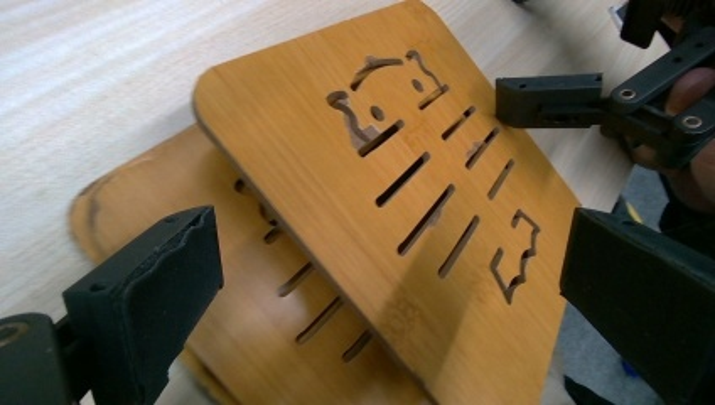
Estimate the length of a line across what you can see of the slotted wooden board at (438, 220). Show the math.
Real size ≈ 13.9 cm
Edge pixels: (295, 40), (548, 358)
Apparent size = √((548 − 295)² + (358 − 40)²) = 406 px
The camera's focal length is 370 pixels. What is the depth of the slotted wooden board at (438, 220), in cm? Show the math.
Distance = focal length × real size / apparent size = 370 × 13.9 / 406 = 12.7 cm
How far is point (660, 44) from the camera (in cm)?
28.2
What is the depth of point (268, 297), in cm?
11.3
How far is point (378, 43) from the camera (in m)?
0.143
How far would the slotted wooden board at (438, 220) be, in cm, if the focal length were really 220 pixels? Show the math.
Distance = focal length × real size / apparent size = 220 × 13.9 / 406 = 7.5 cm
